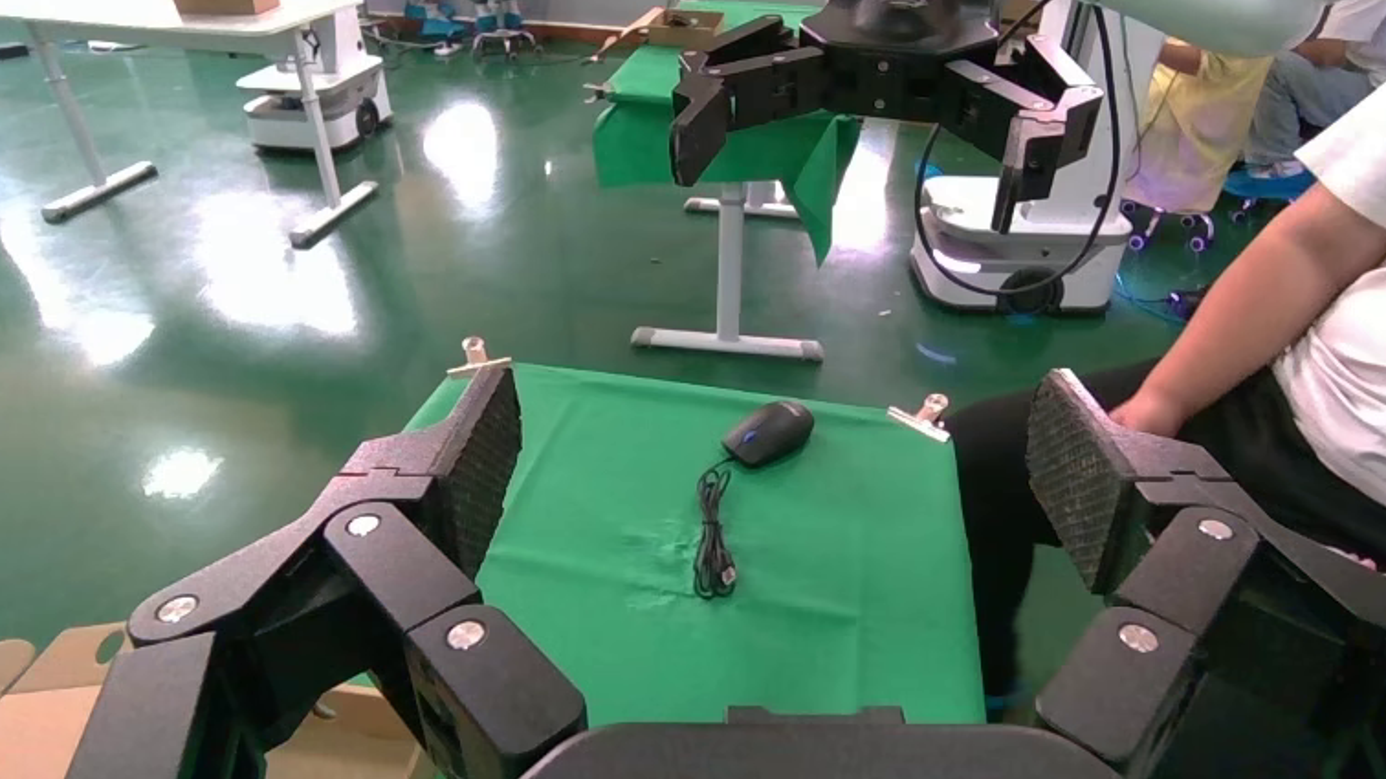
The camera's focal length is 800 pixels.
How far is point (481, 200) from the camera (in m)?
2.993
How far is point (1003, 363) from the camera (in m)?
2.205
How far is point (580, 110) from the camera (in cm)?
389.6
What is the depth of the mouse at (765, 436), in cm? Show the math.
Physical size ≈ 9.7 cm
Endpoints: (732, 459), (807, 409)
Size in pixels = √((807 - 732)² + (459 - 409)²) = 90 px
Depth = focal length × physical size / size in pixels = 800 × 9.7 / 90 = 86.2 cm
